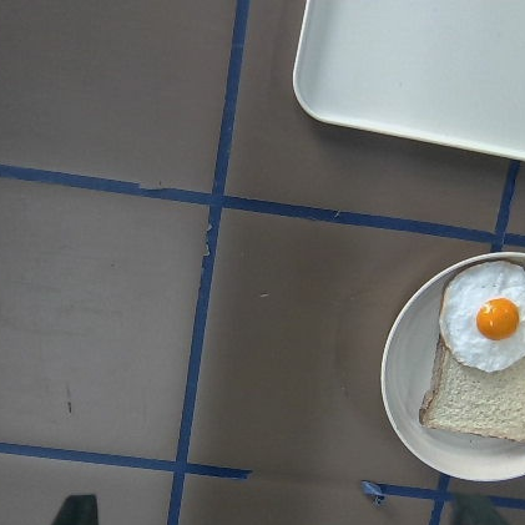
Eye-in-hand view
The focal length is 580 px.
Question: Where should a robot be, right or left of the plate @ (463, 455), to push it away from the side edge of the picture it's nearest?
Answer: Right

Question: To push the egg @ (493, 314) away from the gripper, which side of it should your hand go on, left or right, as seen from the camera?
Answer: Left

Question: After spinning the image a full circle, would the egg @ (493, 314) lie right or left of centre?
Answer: Right

